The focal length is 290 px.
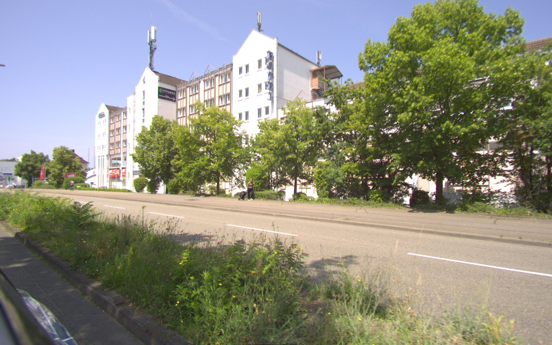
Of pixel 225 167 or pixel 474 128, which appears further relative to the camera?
pixel 225 167

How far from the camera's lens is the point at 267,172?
21.8 m

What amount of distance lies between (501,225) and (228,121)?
21729mm

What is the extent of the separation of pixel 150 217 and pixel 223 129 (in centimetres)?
1432

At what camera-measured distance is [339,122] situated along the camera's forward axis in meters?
18.6

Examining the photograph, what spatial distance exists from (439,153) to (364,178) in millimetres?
4029

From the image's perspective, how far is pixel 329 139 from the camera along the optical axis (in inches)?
840

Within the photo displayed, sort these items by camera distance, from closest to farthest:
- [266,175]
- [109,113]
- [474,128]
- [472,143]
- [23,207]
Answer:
[23,207], [474,128], [472,143], [266,175], [109,113]

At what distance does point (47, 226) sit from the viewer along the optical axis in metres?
6.88

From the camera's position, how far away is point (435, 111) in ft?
41.6

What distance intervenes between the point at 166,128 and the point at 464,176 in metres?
28.3

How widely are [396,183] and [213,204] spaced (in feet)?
36.8

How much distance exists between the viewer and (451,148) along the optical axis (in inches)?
479

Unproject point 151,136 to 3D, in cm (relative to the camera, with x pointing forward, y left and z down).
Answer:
(3174, 1336, -375)

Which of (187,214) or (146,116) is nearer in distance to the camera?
(187,214)

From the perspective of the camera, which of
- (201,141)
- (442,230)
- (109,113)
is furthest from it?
(109,113)

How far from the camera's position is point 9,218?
889 cm

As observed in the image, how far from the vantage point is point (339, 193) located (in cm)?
1913

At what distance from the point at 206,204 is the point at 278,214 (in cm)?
700

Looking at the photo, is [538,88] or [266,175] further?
[266,175]

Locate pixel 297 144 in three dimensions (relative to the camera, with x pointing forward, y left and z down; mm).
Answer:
(18978, -1704, -1722)

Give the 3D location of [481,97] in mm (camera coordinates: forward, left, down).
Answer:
(11798, -8626, -2954)

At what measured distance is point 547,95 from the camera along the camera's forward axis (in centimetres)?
1127
